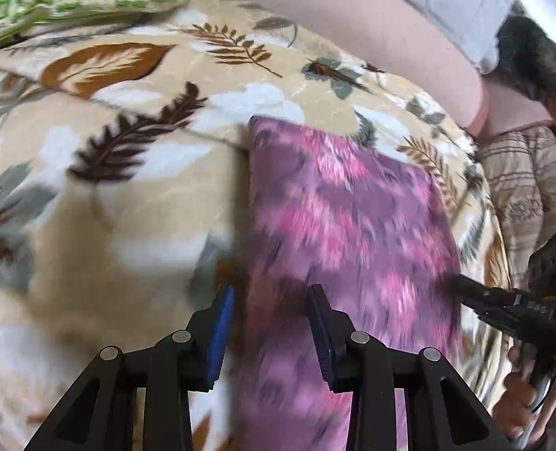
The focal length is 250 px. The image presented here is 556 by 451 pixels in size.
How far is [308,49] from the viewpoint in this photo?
0.344 metres

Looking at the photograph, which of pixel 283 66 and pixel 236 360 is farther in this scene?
pixel 283 66

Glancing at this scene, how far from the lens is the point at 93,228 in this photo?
0.140 m

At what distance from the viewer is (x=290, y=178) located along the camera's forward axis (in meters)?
0.162

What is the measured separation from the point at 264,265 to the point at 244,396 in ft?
0.258

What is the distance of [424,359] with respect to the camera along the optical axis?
0.207 ft

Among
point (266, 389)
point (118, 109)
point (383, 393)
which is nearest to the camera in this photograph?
point (383, 393)

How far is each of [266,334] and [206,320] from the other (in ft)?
0.162

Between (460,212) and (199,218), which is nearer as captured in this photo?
(199,218)

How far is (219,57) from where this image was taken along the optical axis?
0.822ft

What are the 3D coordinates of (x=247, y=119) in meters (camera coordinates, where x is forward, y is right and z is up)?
(0.228, -0.030, 0.106)

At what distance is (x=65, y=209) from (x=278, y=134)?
0.571 ft

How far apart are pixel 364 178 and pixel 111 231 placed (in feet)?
0.671

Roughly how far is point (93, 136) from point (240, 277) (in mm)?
176

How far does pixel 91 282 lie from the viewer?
126 millimetres

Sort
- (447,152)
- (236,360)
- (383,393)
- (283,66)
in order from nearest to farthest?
(383,393) → (236,360) → (283,66) → (447,152)

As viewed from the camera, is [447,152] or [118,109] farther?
[447,152]

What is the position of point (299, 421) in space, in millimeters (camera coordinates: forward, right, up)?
(105, 13, -108)

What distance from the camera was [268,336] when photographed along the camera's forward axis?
0.407ft

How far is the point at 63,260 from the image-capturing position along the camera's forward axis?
121mm

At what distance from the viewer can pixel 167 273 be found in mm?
155

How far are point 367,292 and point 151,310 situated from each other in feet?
0.484

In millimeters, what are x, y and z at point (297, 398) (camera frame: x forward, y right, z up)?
(110, 12, -94)
